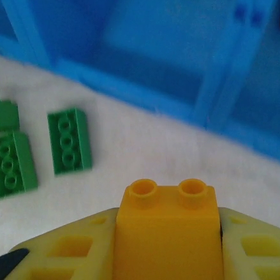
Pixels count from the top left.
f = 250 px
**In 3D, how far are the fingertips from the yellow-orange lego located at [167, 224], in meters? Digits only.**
0.019

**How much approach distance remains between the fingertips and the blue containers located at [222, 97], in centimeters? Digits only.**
8.5

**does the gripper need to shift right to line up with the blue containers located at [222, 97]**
Yes.

